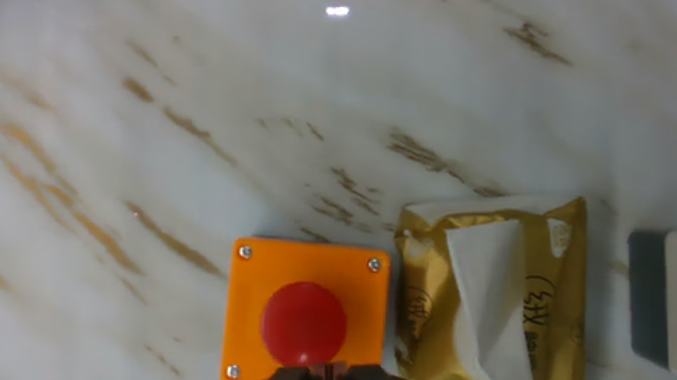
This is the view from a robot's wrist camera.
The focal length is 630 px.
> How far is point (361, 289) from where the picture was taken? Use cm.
roughly 31.0 centimeters
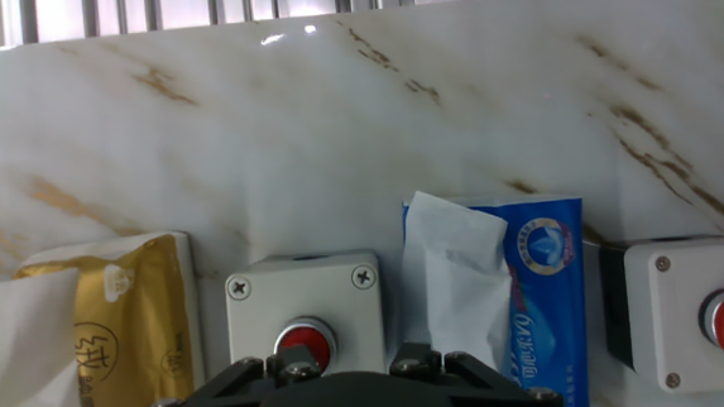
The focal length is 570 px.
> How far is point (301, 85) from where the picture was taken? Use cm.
roughly 35.8 centimeters
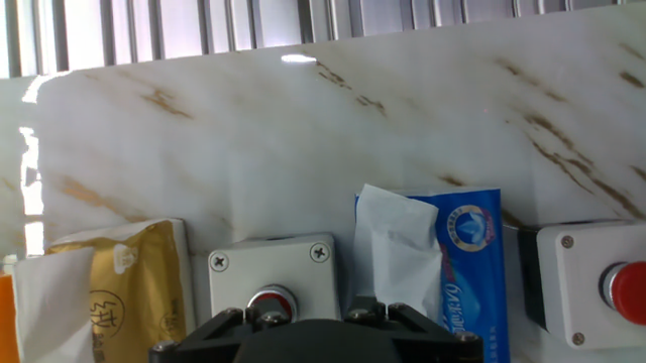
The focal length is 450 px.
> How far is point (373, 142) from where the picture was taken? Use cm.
roughly 35.3 centimeters
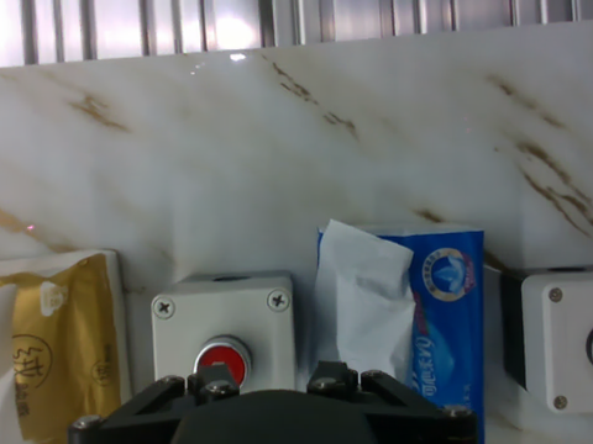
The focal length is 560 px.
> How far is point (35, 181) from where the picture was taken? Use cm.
roughly 37.2 centimeters
